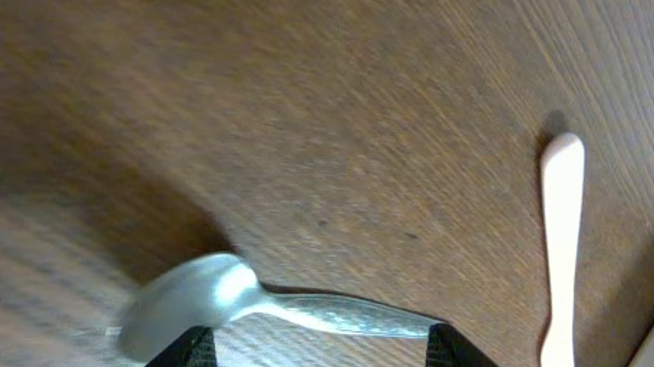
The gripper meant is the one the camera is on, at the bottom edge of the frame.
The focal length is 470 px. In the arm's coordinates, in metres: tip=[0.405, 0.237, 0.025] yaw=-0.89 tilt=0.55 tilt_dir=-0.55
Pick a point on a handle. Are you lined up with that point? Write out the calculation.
Handle: at (330, 313)
Going straight down, the gripper lands at: (252, 276)
Offset right in the picture ≈ 0.026 m
Offset up in the picture ≈ -0.020 m
Picture right, in the arm's axes = (cos(yaw), sin(yaw)) = (cos(-0.89), sin(-0.89)) = (0.629, -0.777)
Picture up, in the arm's axes = (-sin(yaw), cos(yaw)) = (0.777, 0.629)
Move = offset right * picture right + offset up * picture up = 0.026 * (0.629, -0.777) + (-0.020) * (0.777, 0.629) = (0.001, -0.033) m
Target = tip + move = (0.405, 0.237) + (0.001, -0.033) = (0.406, 0.204) m
Length of the move = sqrt(0.001^2 + (-0.033)^2) = 0.033 m
Lined up (within 0.02 m)? 0.033 >= 0.02, so no
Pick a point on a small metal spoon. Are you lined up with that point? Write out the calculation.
Small metal spoon: at (210, 291)
Going straight down, the gripper lands at: (252, 276)
Offset right in the picture ≈ -0.011 m
Offset up in the picture ≈ -0.001 m
Picture right, in the arm's axes = (cos(yaw), sin(yaw)) = (cos(-0.89), sin(-0.89)) = (0.629, -0.777)
Picture up, in the arm's axes = (-sin(yaw), cos(yaw)) = (0.777, 0.629)
Move = offset right * picture right + offset up * picture up = -0.011 * (0.629, -0.777) + (-0.001) * (0.777, 0.629) = (-0.008, 0.008) m
Target = tip + move = (0.405, 0.237) + (-0.008, 0.008) = (0.397, 0.245) m
Length of the move = sqrt((-0.008)^2 + 0.008^2) = 0.011 m
Lined up (within 0.02 m)? 0.011 < 0.02, so yes
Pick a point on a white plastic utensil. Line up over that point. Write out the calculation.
White plastic utensil: at (562, 155)
Going straight down, the gripper lands at: (252, 276)
Offset right in the picture ≈ 0.128 m
Offset up in the picture ≈ 0.021 m
Picture right, in the arm's axes = (cos(yaw), sin(yaw)) = (cos(-0.89), sin(-0.89)) = (0.629, -0.777)
Picture up, in the arm's axes = (-sin(yaw), cos(yaw)) = (0.777, 0.629)
Move = offset right * picture right + offset up * picture up = 0.128 * (0.629, -0.777) + 0.021 * (0.777, 0.629) = (0.097, -0.086) m
Target = tip + move = (0.405, 0.237) + (0.097, -0.086) = (0.502, 0.151) m
Length of the move = sqrt(0.097^2 + (-0.086)^2) = 0.130 m
Lined up before the move (within 0.02 m)? 0.130 >= 0.02, so no
